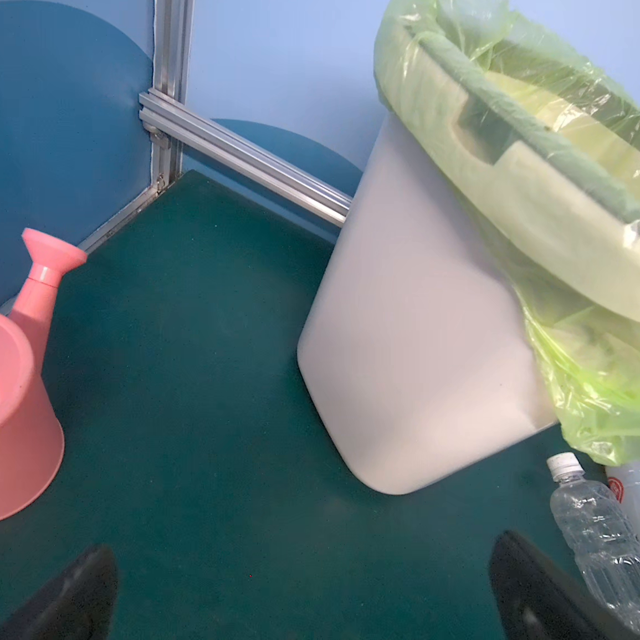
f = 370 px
To narrow the gripper's gap from the bottle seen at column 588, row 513, is a move to the left or to the right needed? right
i'm wondering: would 36 cm forward take the fingertips past the bottle? Reply YES or NO. YES
